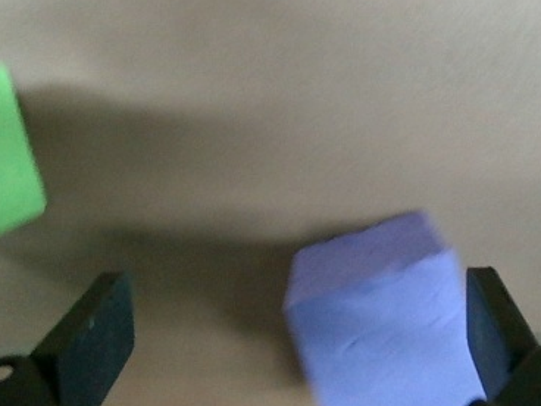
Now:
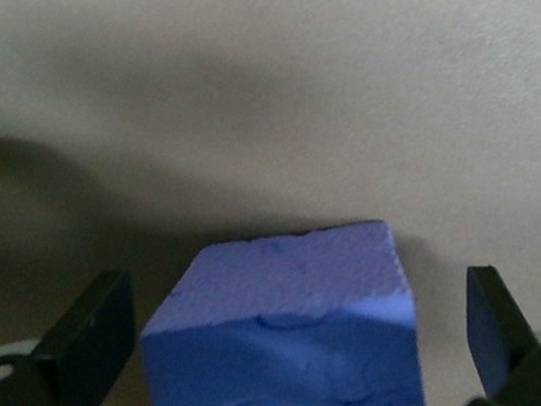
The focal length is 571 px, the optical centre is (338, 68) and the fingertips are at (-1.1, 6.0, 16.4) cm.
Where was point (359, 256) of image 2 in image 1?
[409, 237]
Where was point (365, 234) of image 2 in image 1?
[411, 220]
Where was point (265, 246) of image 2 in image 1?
[342, 243]
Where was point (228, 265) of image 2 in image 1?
[323, 257]
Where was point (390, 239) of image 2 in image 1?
[430, 220]
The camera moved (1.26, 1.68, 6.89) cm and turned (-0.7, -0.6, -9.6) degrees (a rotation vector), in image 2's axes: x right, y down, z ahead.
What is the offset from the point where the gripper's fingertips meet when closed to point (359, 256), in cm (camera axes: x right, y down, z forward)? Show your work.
Same point in image 1: (409, 237)
Lens distortion: small
Without the rotation = (409, 237) rotated by (0.7, 0.6, 9.6) degrees = (386, 240)
Disparity in x = 386 - 359 = 27 px
Pixels from centre = 386 - 338 = 48 px
Depth = (focal length · move right - pixels from centre · move ahead) / disparity = (571 · 1.26 - 48 · 6.89) / 27 = (719.46 - 330.72) / 27 = 388.74 / 27 = 14.4 cm
Right of the camera = (x - centre x) · depth / focal length = (359 - 338) · 14.4 / 571 = 0.5 cm
Down from the camera = (y - centre y) · depth / focal length = (256 - 68) · 14.4 / 571 = 4.7 cm
Offset = (right, down, depth) - fingertips = (0.5, 4.7, 14.4) - (-1.1, 6.0, 16.4) = (1.6, -1.3, -2.0) cm
Would closing now pinch that exact spot? maybe
